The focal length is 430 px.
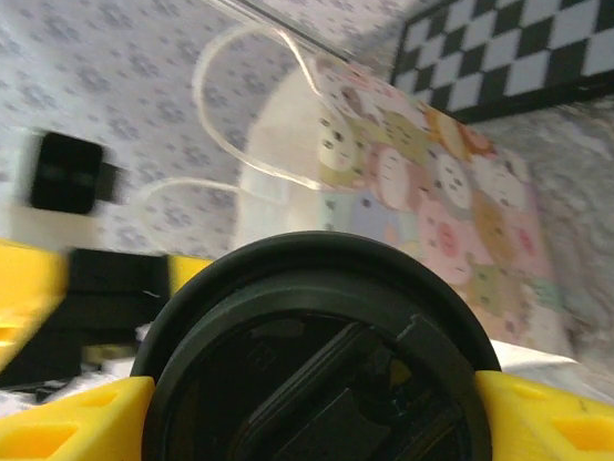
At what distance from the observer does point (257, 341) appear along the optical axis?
0.09m

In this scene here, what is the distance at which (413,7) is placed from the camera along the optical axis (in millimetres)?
705

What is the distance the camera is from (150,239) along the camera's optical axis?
76.1cm

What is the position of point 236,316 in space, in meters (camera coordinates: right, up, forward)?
(-0.013, -0.016, 0.082)

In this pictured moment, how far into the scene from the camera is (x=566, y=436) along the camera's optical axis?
0.07 metres

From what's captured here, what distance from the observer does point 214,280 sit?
0.10 metres

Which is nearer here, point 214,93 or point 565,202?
point 565,202

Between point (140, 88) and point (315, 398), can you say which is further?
point (140, 88)

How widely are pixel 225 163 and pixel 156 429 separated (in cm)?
76.6

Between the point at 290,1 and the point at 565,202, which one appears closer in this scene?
the point at 565,202

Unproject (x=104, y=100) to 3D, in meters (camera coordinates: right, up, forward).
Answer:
(-0.337, 0.217, 0.719)

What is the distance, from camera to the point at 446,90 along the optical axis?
53.9 centimetres

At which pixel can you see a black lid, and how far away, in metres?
(307, 299), 0.082 metres

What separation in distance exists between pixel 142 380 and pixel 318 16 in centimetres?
83.7

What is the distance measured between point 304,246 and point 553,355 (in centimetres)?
33.8

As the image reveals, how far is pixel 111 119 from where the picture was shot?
72.4 cm

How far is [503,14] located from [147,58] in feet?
1.85

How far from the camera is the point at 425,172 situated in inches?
13.04
